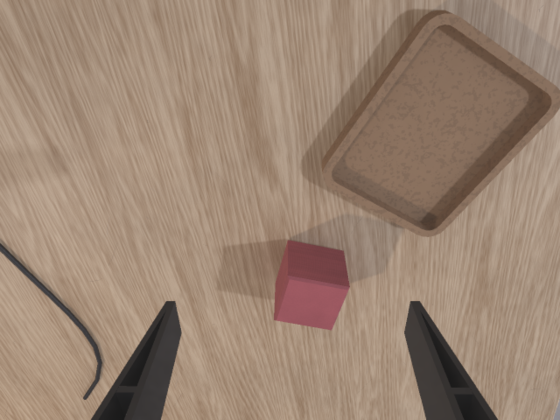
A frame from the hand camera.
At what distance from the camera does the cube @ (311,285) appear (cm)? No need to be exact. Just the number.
24
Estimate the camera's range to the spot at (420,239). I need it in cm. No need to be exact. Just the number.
26
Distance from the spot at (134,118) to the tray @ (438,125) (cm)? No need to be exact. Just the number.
16
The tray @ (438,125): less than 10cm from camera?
nope
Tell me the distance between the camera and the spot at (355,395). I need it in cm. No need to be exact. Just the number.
35
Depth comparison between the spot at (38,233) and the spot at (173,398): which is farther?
spot at (173,398)
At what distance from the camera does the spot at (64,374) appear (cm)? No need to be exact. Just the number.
34
